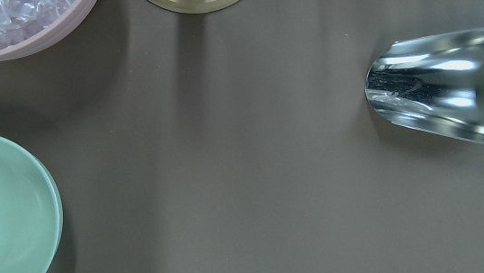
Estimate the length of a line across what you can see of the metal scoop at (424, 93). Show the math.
True size ≈ 8.0 cm
Edge pixels: (424, 37), (424, 131)
Apparent size = 131 - 37 = 94 px
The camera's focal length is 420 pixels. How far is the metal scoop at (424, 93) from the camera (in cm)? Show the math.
Depth = focal length × true size / apparent size = 420 × 8.0 / 94 = 35.7 cm
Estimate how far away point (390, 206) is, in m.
0.361
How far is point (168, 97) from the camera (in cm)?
37.2
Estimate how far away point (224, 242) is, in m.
0.359
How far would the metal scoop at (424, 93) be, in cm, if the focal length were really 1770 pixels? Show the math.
Depth = focal length × true size / apparent size = 1770 × 8.0 / 94 = 150.6 cm
